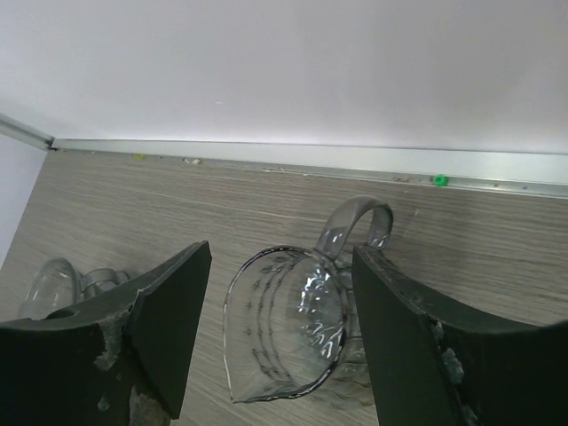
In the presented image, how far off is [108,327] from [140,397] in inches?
1.05

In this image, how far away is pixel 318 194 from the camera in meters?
0.30

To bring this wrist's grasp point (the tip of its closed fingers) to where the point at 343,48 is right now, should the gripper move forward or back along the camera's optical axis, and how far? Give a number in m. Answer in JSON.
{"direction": "forward", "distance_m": 0.038}

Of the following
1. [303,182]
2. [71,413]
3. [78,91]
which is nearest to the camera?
[71,413]

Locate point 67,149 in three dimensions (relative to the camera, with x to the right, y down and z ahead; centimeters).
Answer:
(-39.1, -11.3, 61.8)

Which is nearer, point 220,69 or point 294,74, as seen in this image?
point 294,74

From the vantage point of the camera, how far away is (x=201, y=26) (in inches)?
7.98

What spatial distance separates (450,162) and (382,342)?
18.8cm

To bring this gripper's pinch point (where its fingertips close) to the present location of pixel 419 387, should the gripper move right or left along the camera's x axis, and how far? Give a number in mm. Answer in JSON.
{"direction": "right", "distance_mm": 32}

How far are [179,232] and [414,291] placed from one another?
12.75 inches

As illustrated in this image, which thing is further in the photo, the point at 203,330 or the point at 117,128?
the point at 117,128

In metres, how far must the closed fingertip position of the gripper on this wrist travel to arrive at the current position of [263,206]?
0.18

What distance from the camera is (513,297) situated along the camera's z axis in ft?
0.68

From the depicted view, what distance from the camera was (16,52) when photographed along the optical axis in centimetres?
31.9

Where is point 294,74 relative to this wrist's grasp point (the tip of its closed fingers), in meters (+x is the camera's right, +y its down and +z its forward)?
(0.009, -0.108, 0.076)

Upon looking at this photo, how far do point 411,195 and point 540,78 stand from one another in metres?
0.11

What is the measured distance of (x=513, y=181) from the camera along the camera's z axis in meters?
0.23

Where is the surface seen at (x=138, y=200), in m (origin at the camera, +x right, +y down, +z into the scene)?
(-0.187, -0.016, 0.439)

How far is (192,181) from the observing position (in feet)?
1.29

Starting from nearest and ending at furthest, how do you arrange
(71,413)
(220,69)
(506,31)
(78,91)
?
(71,413)
(506,31)
(220,69)
(78,91)

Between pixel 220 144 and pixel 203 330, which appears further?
pixel 220 144

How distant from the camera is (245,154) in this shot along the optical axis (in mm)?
363

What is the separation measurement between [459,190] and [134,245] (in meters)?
0.35

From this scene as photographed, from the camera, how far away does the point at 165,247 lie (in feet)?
1.27

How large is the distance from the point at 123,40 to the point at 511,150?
0.28 metres

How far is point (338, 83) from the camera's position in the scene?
22.1 centimetres

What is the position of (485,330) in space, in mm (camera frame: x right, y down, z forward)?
(34, 20, 58)
